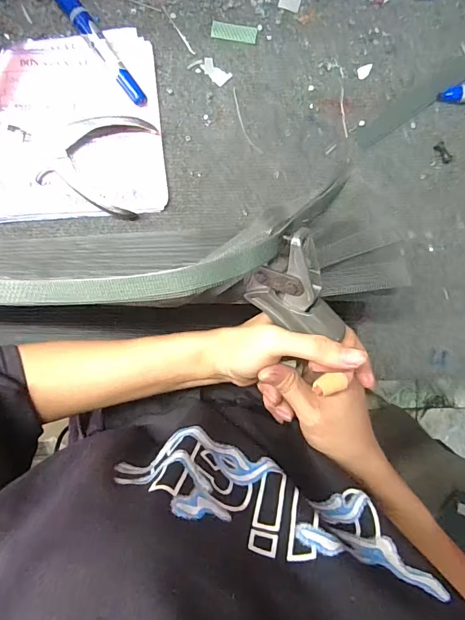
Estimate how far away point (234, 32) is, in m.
0.408
